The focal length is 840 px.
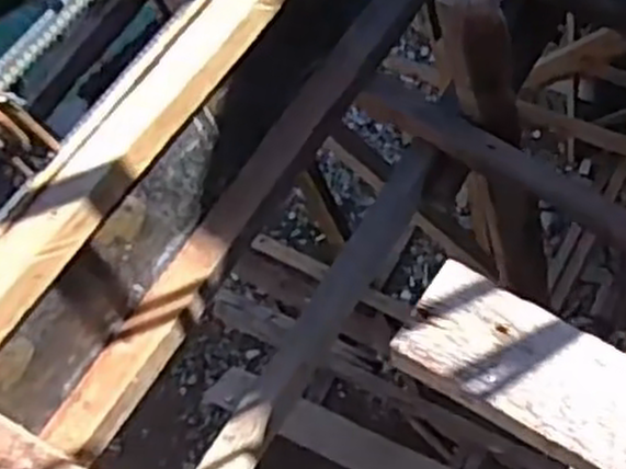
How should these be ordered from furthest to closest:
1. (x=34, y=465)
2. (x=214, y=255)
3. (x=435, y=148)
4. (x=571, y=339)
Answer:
(x=435, y=148)
(x=214, y=255)
(x=34, y=465)
(x=571, y=339)

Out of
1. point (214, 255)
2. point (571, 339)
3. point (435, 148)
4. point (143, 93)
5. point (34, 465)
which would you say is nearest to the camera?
point (571, 339)

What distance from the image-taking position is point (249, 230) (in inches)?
42.30

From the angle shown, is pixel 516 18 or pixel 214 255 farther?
pixel 516 18

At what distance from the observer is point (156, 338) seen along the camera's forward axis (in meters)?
1.022

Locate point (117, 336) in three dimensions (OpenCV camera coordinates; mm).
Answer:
(-204, 110, 1028)

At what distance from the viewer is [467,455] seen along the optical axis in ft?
7.996

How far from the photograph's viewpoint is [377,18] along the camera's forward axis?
1134 millimetres

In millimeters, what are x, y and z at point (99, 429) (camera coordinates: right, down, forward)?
(-216, 205, 1010)

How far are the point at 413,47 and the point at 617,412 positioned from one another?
2.493ft

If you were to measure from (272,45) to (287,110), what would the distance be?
0.118m

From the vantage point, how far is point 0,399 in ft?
2.998

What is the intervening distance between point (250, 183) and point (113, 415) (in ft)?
0.971

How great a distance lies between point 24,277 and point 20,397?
0.667 ft

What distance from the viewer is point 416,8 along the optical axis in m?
1.152

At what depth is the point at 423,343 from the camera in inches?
21.64

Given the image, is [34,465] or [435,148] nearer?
[34,465]

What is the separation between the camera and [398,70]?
3.825 ft

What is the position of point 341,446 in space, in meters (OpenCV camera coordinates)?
(0.096, 0.590, 2.469)

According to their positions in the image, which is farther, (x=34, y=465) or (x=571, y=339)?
(x=34, y=465)

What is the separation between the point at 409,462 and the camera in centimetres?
244.3

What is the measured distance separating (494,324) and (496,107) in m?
0.562

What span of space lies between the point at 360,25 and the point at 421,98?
0.126 meters
